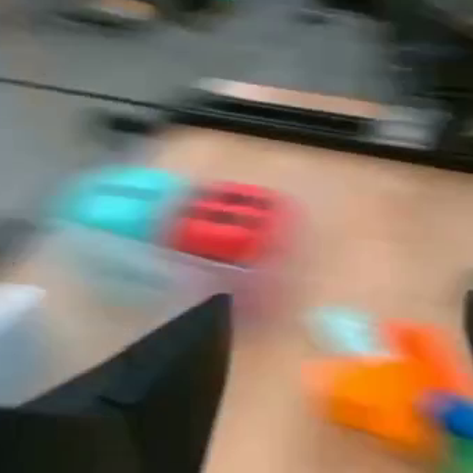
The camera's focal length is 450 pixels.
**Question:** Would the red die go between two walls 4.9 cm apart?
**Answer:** no

